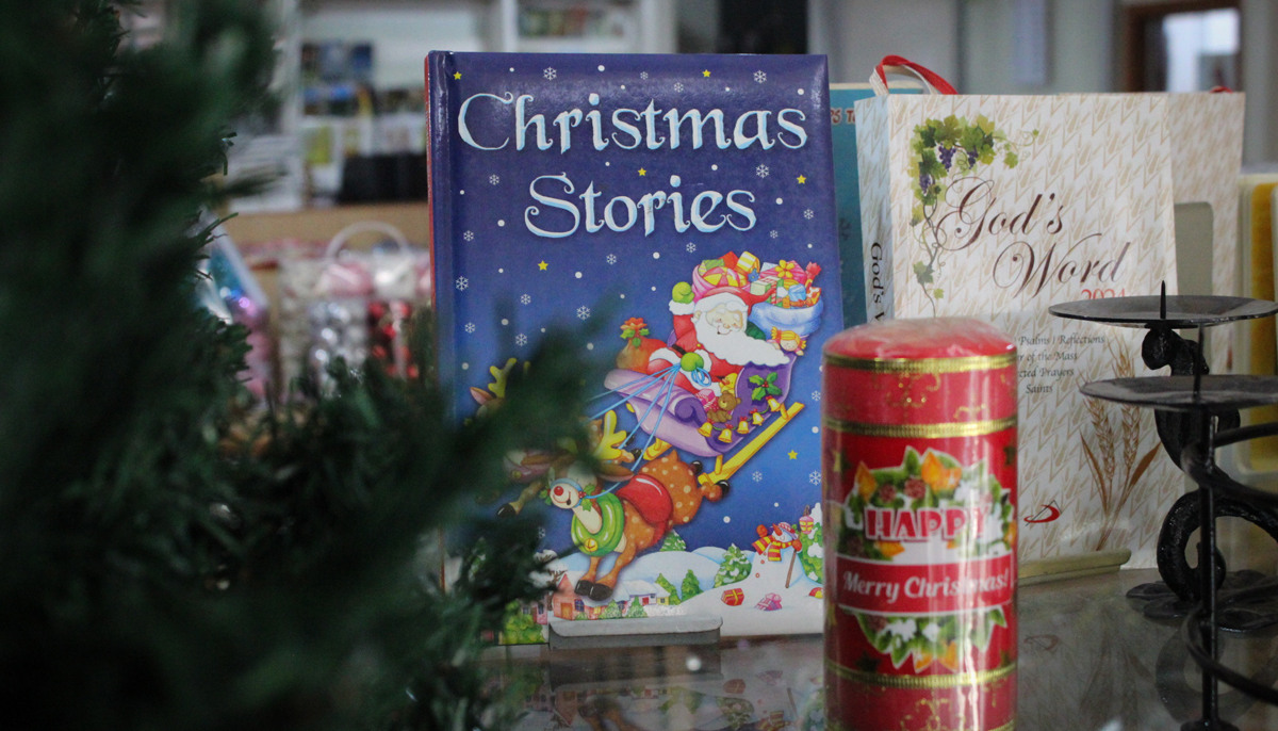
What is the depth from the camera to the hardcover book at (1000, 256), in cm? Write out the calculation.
Edge pixels: (1009, 95), (1029, 569)
Actual size across the view: about 35.9 cm
Apparent size = sqrt((1029 - 1009)^2 + (569 - 95)^2) = 474 px
Focal length: about 1040 px
Depth = focal length * actual size / apparent size = 1040 * 35.9 / 474 = 78.8 cm
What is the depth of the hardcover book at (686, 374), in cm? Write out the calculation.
Edge pixels: (634, 55), (634, 627)
Actual size across the view: about 38.7 cm
Apparent size = 627 - 55 = 572 px
Depth = focal length * actual size / apparent size = 1040 * 38.7 / 572 = 70.4 cm
